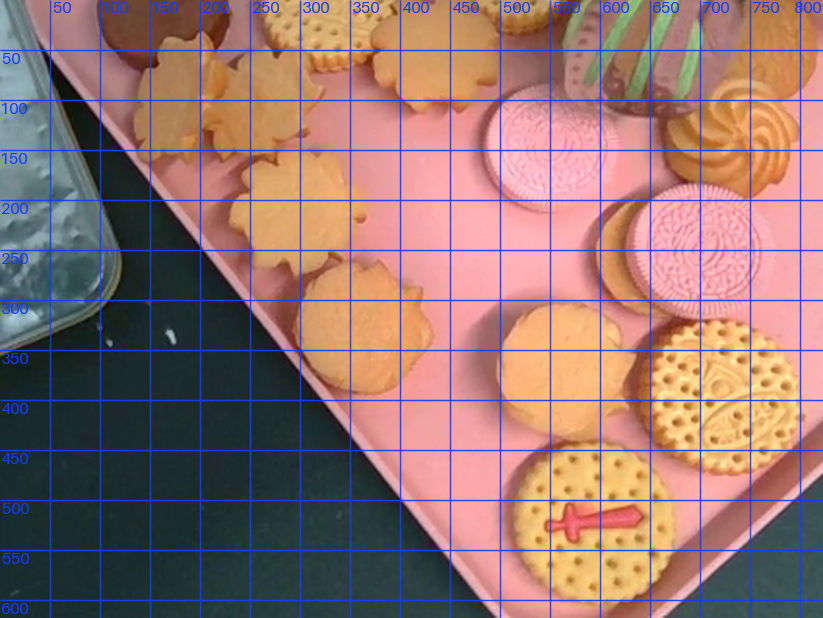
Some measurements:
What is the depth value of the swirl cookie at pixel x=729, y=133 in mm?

268

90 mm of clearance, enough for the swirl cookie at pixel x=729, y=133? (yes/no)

yes

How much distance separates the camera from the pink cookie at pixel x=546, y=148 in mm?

277

